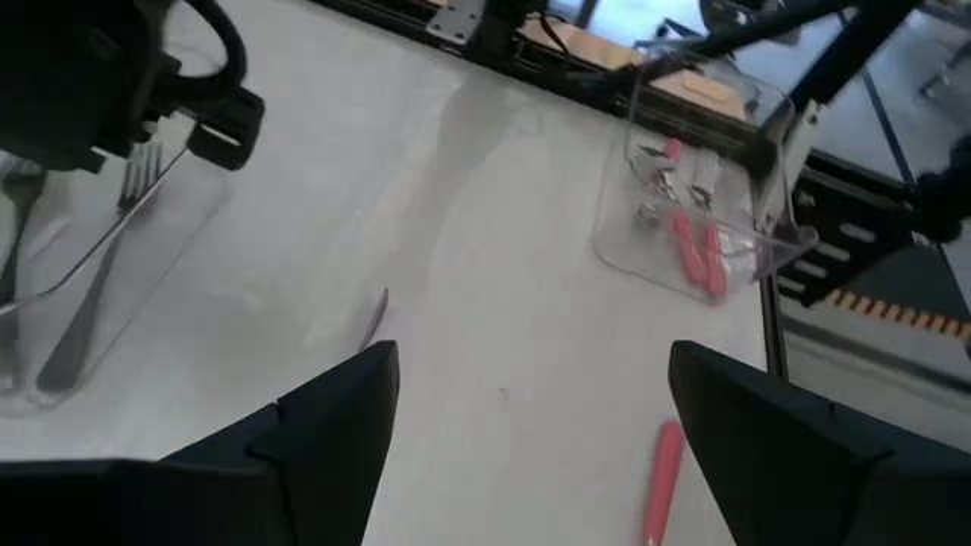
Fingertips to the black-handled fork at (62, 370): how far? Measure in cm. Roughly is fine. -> Measured from the fingertips, the black-handled fork at (62, 370) is 33 centimetres away.
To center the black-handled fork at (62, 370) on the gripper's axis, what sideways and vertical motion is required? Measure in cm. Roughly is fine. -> In the gripper frame, pointing the fingers straight at the black-handled fork at (62, 370) calls for a shift of 27 centimetres to the left and 10 centimetres down.
